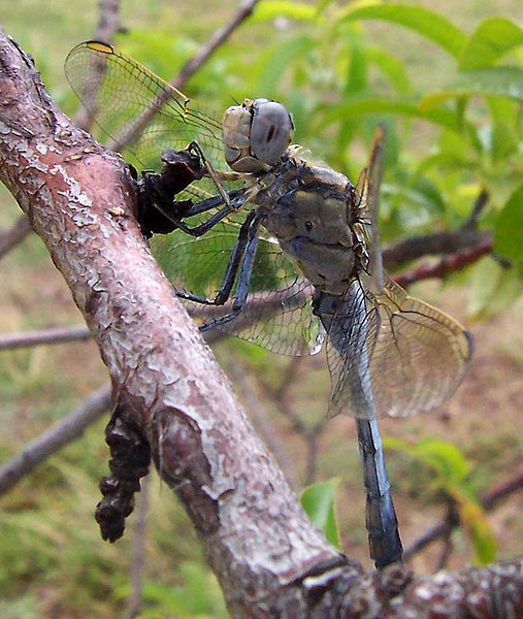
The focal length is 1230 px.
Comparing how far the thin twig @ x=138, y=551 and the dragonfly @ x=280, y=252 are from the camera, the farther is the thin twig.
Taking depth into account, the dragonfly @ x=280, y=252 and the thin twig @ x=138, y=551 are 2.0 inches apart.
